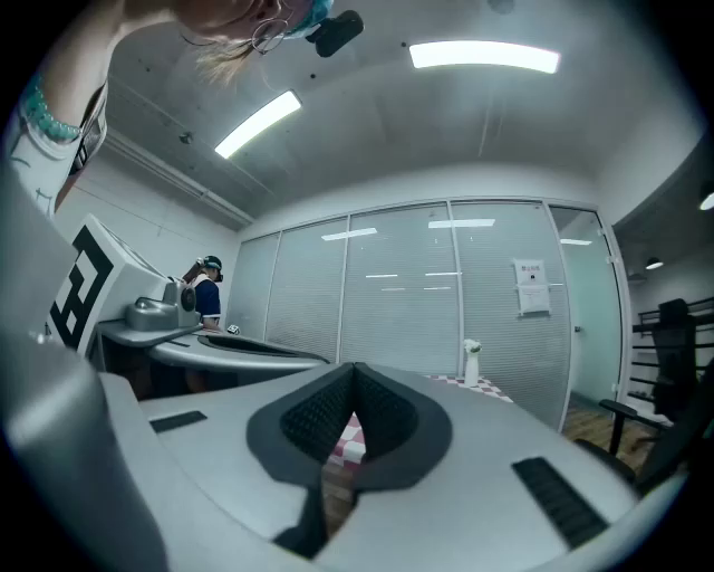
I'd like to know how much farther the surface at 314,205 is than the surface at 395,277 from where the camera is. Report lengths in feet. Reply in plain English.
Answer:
Roughly 2.1 ft farther from the camera.
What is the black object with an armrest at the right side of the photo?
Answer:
It is an office chair.
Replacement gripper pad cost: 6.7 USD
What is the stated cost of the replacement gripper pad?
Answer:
The replacement gripper pad costs 6.7 USD.
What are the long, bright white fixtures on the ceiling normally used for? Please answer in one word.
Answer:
Lighting
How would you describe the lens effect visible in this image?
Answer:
Wide-angle fisheye distortion with dark corners.
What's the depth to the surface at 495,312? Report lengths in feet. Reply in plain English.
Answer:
Close to 3.7 ft.
